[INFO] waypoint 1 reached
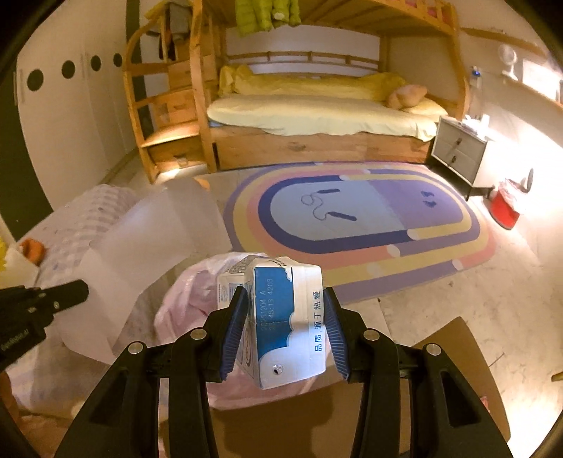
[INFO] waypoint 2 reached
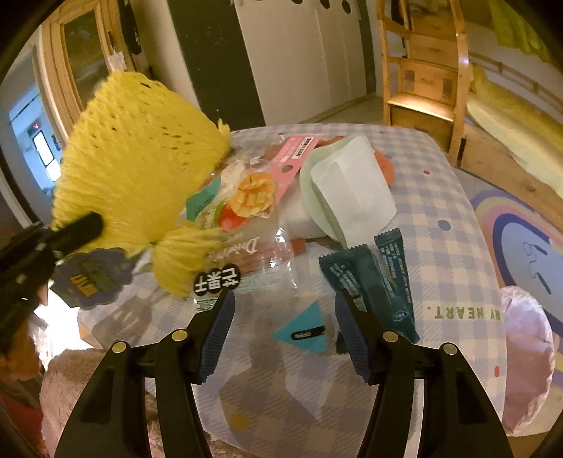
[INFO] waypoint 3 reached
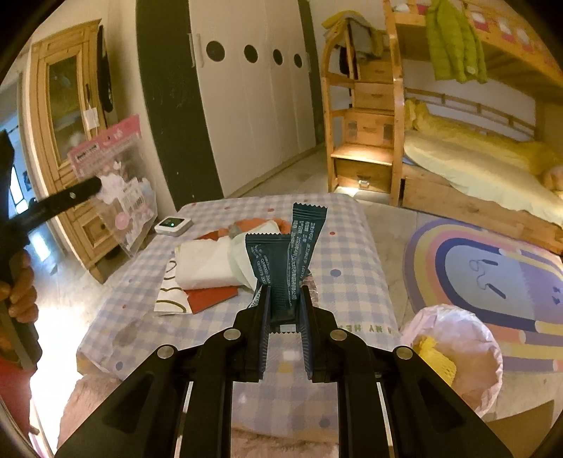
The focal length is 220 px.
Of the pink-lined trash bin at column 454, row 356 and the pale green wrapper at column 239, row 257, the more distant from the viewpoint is the pink-lined trash bin.
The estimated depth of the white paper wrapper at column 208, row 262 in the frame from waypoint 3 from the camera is 27 cm.
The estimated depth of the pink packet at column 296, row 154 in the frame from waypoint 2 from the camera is 16 cm.
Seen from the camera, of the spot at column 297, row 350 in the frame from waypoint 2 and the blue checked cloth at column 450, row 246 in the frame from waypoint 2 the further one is the blue checked cloth at column 450, row 246 in the frame from waypoint 2.
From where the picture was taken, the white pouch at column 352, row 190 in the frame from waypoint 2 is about 14 cm away.
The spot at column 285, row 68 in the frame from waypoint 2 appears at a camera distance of 108 cm.
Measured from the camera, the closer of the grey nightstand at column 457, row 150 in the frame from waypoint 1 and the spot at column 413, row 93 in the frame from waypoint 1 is the grey nightstand at column 457, row 150 in the frame from waypoint 1.
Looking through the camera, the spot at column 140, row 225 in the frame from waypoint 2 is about 12 cm away.
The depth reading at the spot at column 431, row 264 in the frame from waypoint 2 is 14 cm.
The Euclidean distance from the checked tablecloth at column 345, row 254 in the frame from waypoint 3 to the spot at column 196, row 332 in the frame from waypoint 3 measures 24 cm.
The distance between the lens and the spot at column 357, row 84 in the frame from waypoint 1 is 177 cm.
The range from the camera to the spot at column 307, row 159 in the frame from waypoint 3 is 217 cm.
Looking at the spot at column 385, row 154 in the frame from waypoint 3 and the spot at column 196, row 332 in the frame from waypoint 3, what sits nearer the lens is the spot at column 196, row 332 in the frame from waypoint 3.
